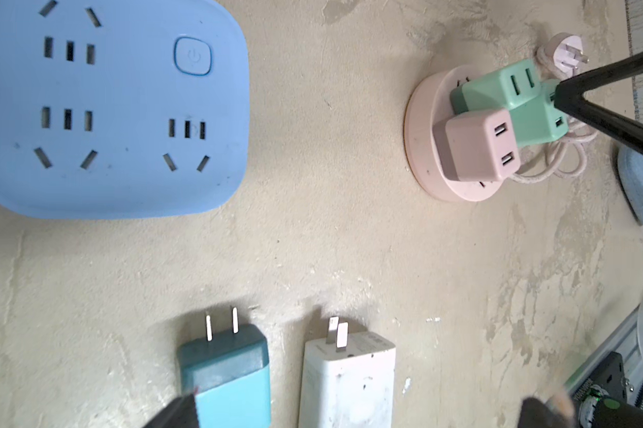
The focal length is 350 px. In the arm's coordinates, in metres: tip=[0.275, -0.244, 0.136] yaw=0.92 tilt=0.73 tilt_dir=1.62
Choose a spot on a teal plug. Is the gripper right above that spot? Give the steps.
Teal plug: pixel (221, 361)
Where the gripper would land: (242, 265)
Offset right in the picture ≈ -0.016 m
Offset up in the picture ≈ -0.036 m
Picture right, in the arm's axes = (cos(yaw), sin(yaw)) = (cos(0.92), sin(0.92)) = (0.606, 0.796)
Picture up, in the arm's axes = (-sin(yaw), cos(yaw)) = (-0.796, 0.606)
Move = offset right × picture right + offset up × picture up = -0.016 × (0.606, 0.796) + (-0.036) × (-0.796, 0.606) = (0.019, -0.035) m
New position = tip + move = (0.275, -0.244) + (0.019, -0.035) = (0.294, -0.279) m
Distance to move = √(0.019² + (-0.035)²) = 0.040 m
Lined up (within 0.02 m)? 0.040 ≥ 0.02, so no
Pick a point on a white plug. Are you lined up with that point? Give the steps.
White plug: pixel (349, 363)
Where the gripper would land: (242, 265)
Offset right in the picture ≈ 0.052 m
Offset up in the picture ≈ -0.056 m
Picture right, in the arm's axes = (cos(yaw), sin(yaw)) = (cos(0.92), sin(0.92)) = (0.606, 0.796)
Picture up, in the arm's axes = (-sin(yaw), cos(yaw)) = (-0.796, 0.606)
Move = offset right × picture right + offset up × picture up = 0.052 × (0.606, 0.796) + (-0.056) × (-0.796, 0.606) = (0.076, 0.007) m
New position = tip + move = (0.275, -0.244) + (0.076, 0.007) = (0.351, -0.237) m
Distance to move = √(0.076² + 0.007²) = 0.076 m
Lined up (within 0.02 m)? 0.076 ≥ 0.02, so no
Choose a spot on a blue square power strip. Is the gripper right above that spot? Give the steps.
Blue square power strip: pixel (108, 101)
Where the gripper would land: (242, 265)
Offset right in the picture ≈ -0.058 m
Offset up in the picture ≈ 0.076 m
Picture right, in the arm's axes = (cos(yaw), sin(yaw)) = (cos(0.92), sin(0.92)) = (0.606, 0.796)
Picture up, in the arm's axes = (-sin(yaw), cos(yaw)) = (-0.796, 0.606)
Move = offset right × picture right + offset up × picture up = -0.058 × (0.606, 0.796) + 0.076 × (-0.796, 0.606) = (-0.096, 0.000) m
New position = tip + move = (0.275, -0.244) + (-0.096, 0.000) = (0.179, -0.244) m
Distance to move = √((-0.096)² + 0.000²) = 0.096 m
Lined up (within 0.02 m)? 0.096 ≥ 0.02, so no
